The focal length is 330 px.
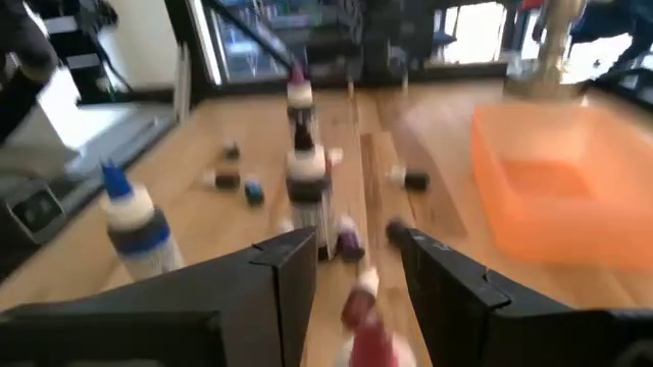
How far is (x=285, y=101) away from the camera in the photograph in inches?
25.07

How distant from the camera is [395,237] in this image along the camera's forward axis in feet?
0.94

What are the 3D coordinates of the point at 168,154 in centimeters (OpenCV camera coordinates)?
(-23.8, -4.6, 48.0)

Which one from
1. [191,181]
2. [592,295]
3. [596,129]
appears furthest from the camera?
[191,181]

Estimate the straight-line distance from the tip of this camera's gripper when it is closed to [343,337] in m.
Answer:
0.14

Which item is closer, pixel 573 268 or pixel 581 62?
pixel 573 268

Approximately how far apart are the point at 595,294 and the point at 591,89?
1.552 ft

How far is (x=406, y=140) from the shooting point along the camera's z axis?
1.493 ft

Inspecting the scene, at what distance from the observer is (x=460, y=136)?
45.3cm

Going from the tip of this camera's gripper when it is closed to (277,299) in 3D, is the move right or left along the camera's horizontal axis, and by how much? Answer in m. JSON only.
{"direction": "left", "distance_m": 0.021}

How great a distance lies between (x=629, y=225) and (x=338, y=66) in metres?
0.69

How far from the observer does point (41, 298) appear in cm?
26.8

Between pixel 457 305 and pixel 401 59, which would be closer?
pixel 457 305

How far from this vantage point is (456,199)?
33.3 cm

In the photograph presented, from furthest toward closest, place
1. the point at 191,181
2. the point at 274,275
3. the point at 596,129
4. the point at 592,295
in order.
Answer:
the point at 191,181 → the point at 596,129 → the point at 592,295 → the point at 274,275

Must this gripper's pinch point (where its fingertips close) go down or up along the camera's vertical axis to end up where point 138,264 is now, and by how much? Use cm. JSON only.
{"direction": "down", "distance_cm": 3.2}

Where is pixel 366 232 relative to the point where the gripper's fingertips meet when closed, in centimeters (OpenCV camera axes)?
(2.1, 2.5, 19.3)

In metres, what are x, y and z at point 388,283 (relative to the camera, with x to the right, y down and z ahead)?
(0.042, 0.074, 0.251)

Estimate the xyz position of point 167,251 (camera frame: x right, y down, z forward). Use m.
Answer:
(-0.110, 0.044, 0.220)

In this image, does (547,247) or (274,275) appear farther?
(547,247)

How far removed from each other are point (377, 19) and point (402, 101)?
0.16 m

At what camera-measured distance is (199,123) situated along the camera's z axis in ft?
1.88

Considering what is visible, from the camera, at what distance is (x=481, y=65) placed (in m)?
0.66

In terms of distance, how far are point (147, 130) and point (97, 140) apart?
7.9cm

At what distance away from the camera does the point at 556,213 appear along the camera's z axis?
234 millimetres

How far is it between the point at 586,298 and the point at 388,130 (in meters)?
0.32

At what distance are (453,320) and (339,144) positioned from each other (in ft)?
1.32
